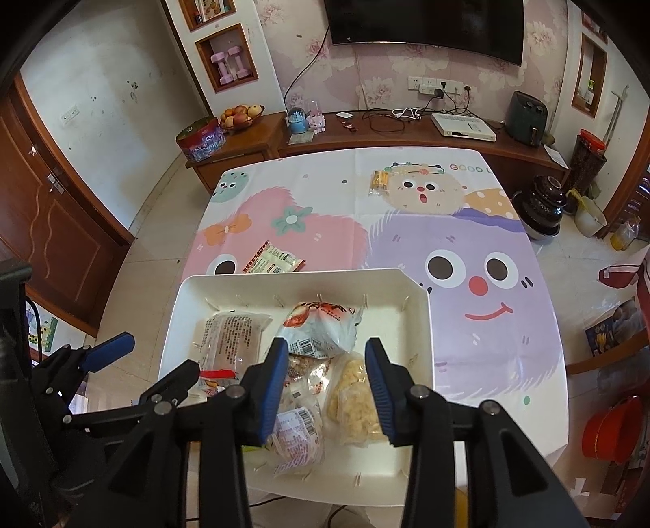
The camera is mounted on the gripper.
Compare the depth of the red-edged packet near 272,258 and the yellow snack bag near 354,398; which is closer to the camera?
yellow snack bag
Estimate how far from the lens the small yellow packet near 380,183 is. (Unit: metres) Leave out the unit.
0.433
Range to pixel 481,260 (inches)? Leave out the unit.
13.4
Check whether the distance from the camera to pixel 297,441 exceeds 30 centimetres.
No.
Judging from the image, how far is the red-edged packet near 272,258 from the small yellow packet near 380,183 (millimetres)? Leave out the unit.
241
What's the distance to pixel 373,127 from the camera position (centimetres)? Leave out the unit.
112.5
